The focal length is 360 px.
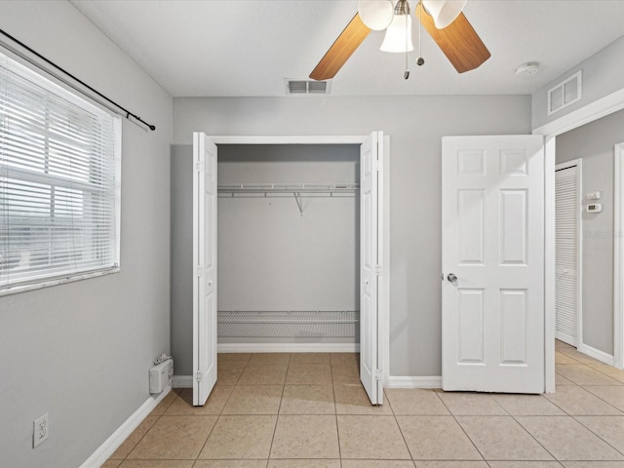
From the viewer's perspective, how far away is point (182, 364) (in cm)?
318

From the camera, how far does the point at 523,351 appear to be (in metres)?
2.97

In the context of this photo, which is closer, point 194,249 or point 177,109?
point 194,249

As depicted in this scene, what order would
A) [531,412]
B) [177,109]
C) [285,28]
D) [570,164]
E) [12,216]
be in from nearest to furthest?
[12,216] < [285,28] < [531,412] < [177,109] < [570,164]

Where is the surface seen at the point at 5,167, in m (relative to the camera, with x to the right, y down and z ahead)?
(-1.25, -0.27, 1.49)

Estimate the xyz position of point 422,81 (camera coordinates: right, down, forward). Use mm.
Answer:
(872, -1203, 2871)

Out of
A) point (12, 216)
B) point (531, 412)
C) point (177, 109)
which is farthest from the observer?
point (177, 109)

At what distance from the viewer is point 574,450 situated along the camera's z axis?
221cm

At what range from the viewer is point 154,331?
2.85 metres

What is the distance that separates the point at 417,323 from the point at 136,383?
2.25m

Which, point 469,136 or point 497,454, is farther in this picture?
point 469,136

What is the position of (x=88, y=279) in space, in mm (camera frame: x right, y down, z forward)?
(-1233, 250, 2008)

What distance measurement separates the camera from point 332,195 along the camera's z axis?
13.2ft

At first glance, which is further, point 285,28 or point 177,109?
point 177,109

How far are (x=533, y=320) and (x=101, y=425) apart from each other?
3171 millimetres

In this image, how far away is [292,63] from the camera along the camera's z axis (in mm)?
2594

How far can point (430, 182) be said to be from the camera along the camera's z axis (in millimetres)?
3150

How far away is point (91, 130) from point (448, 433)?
2.91 metres

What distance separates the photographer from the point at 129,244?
8.06ft

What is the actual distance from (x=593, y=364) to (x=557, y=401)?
1.16 m

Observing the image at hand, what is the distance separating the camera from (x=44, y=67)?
65.8 inches

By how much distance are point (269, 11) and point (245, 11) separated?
13 cm

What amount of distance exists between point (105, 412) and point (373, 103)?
9.83ft
